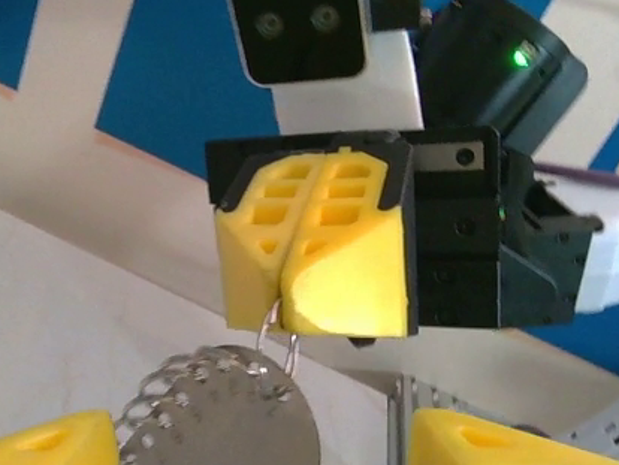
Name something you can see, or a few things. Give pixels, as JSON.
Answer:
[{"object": "keyring", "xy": [225, 462]}]

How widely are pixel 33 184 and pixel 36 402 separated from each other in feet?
1.202

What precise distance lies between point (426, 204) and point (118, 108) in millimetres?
588

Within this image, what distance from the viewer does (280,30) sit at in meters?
0.186

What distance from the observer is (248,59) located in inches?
7.63

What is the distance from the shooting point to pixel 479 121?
10.23 inches

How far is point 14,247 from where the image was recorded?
0.650 metres

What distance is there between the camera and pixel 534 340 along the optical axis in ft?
2.454

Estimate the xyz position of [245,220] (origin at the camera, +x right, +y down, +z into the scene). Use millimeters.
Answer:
(-17, -3, 154)

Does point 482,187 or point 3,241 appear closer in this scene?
point 482,187

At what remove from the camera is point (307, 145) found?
0.200 meters

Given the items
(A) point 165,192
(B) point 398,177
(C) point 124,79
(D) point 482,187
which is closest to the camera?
(B) point 398,177

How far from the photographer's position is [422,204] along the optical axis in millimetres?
202

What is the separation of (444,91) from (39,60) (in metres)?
0.602

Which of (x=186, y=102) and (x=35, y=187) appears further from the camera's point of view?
(x=35, y=187)

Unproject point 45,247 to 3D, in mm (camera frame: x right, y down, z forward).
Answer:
(-315, 18, 675)

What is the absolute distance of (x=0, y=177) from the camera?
2.473ft

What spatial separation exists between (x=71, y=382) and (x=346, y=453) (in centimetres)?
28.2
